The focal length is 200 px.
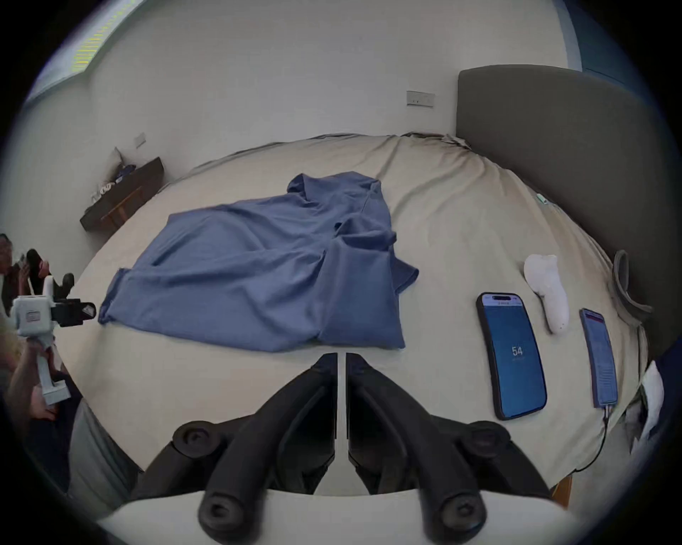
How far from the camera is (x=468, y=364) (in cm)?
16.8

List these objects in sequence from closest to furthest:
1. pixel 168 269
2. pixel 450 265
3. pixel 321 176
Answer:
1. pixel 450 265
2. pixel 168 269
3. pixel 321 176

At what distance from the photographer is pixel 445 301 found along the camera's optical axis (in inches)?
8.79

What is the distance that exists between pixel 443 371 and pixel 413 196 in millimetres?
359

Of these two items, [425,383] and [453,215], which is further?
[453,215]

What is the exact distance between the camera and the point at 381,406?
0.06 metres

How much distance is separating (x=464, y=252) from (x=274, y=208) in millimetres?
371

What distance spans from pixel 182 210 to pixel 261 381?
671 mm

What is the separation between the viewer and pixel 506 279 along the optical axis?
0.23 metres

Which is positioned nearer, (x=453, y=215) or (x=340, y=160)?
(x=453, y=215)

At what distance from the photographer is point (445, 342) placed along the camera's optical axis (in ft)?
0.62

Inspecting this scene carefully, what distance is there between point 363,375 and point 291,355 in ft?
0.44

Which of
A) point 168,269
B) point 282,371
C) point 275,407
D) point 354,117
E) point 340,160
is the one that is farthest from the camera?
point 354,117

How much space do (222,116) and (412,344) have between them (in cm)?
162.9

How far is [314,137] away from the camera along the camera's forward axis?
43.92 inches

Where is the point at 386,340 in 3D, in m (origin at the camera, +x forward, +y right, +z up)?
(0.186, 0.044, -0.065)

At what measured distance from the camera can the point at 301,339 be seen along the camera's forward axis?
201 mm

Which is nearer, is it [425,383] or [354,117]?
[425,383]

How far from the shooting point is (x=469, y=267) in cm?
25.5

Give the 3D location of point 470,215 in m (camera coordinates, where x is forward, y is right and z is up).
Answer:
(0.347, 0.262, 0.116)

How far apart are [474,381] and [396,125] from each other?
1.39 m

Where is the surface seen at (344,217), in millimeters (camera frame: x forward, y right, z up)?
(338, 5, 95)

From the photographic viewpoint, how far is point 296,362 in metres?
0.19
